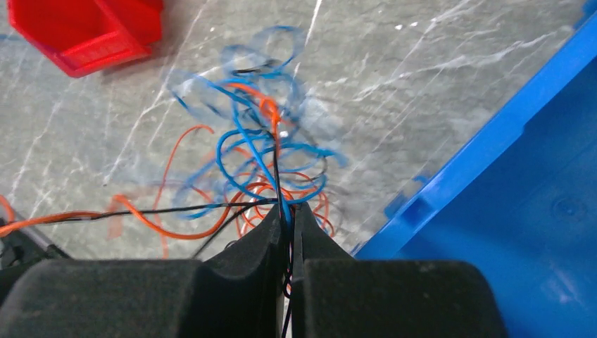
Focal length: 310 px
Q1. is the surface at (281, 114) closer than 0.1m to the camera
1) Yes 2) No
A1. 2

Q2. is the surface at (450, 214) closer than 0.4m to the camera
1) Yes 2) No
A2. 1

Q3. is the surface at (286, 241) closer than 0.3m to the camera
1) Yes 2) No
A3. 1

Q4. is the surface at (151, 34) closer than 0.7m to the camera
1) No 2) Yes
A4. 2

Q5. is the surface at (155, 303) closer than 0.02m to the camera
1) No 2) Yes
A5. 1

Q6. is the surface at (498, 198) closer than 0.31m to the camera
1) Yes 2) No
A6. 1

